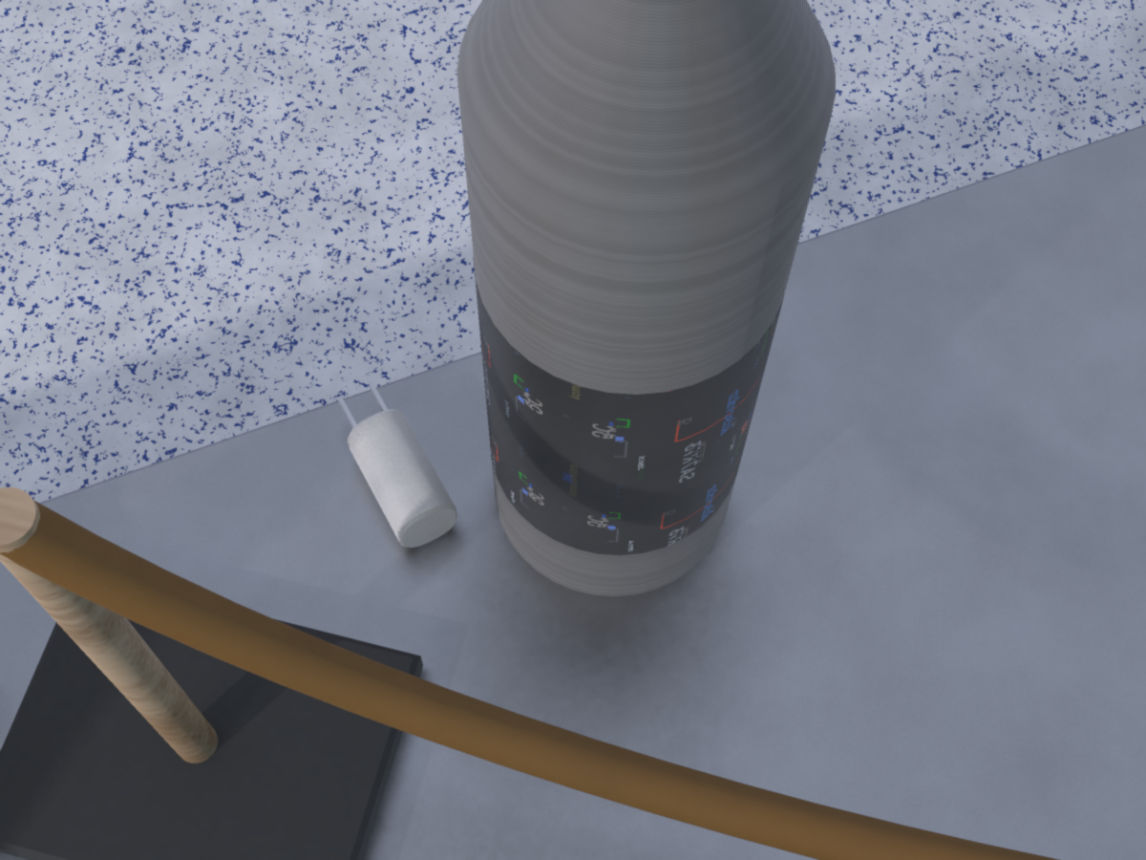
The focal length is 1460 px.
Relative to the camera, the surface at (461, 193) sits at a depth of 1.380 m.
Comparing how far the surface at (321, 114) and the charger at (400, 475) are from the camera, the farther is the surface at (321, 114).
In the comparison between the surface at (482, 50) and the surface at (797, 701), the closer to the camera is the surface at (482, 50).
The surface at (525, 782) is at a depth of 0.497 m.
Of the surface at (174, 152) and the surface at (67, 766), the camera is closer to the surface at (67, 766).
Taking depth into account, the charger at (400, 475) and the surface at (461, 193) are 0.893 m apart.
